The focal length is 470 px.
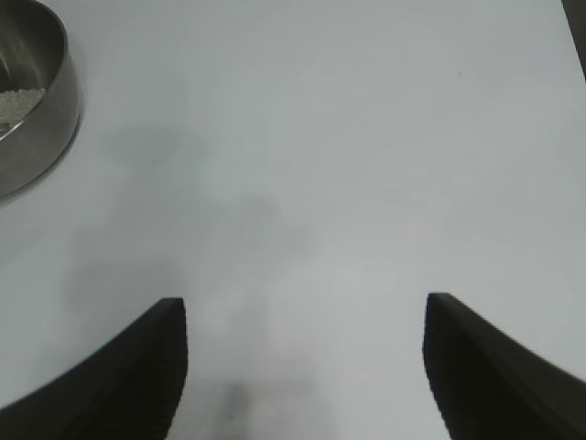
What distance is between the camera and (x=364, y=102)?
1.474ft

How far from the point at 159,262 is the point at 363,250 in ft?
0.51

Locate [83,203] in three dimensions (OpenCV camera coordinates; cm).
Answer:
(-17.4, -0.5, 38.8)

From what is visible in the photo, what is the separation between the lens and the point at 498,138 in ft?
1.40

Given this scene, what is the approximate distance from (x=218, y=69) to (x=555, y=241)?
1.121 feet

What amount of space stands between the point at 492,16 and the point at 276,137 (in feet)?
0.95

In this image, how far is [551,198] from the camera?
394 mm

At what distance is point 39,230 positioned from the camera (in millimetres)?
374

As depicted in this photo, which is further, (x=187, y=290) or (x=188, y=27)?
(x=188, y=27)

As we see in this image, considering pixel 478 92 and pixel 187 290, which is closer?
pixel 187 290

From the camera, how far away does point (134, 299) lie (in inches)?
13.48

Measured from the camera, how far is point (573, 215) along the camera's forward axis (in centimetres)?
38.5

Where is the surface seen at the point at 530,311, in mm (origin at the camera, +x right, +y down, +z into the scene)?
(169, 73, 342)

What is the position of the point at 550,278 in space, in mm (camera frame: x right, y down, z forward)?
(191, 51, 356)

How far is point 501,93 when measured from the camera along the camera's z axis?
0.45 meters

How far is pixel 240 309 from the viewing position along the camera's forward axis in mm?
339

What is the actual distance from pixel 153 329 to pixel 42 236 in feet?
1.04

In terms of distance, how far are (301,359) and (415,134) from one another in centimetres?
22.8

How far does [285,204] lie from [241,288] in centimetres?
8.1

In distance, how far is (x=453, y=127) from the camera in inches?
17.04

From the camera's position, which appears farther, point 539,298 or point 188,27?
point 188,27
